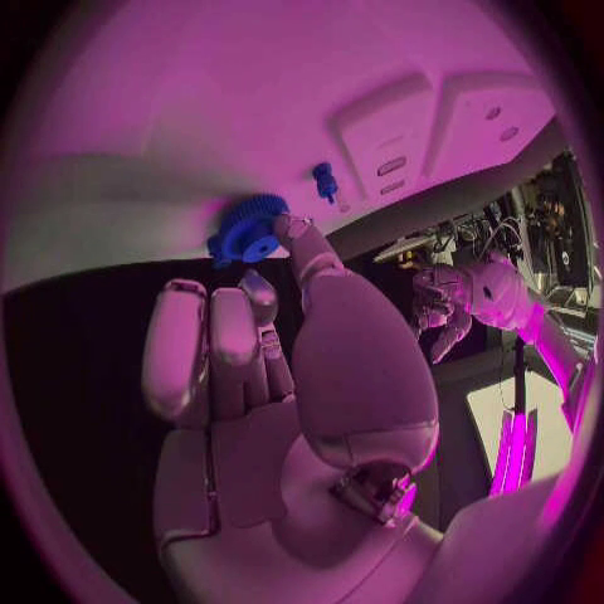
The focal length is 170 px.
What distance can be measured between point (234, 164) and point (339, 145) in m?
0.060

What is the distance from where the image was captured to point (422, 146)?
0.260ft

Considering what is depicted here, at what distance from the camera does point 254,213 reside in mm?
106

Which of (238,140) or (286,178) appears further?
(286,178)

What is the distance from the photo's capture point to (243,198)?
10.3 centimetres

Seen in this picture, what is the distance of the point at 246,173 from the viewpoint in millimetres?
82

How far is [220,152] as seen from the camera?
0.204ft

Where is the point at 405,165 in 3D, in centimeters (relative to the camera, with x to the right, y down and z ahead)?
(8.5, -8.6, 10.0)

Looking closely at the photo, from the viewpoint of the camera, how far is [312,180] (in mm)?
111

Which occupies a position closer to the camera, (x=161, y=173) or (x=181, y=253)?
(x=161, y=173)

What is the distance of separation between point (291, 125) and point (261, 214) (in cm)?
5.5

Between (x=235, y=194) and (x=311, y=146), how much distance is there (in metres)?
0.052

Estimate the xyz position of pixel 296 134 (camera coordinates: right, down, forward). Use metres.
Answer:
(-0.001, -0.066, 0.067)

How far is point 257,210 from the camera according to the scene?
10.6cm

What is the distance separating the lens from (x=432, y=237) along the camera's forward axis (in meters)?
1.199

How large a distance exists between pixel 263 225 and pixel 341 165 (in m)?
0.066

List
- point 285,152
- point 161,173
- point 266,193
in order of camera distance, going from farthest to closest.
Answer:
point 266,193
point 285,152
point 161,173
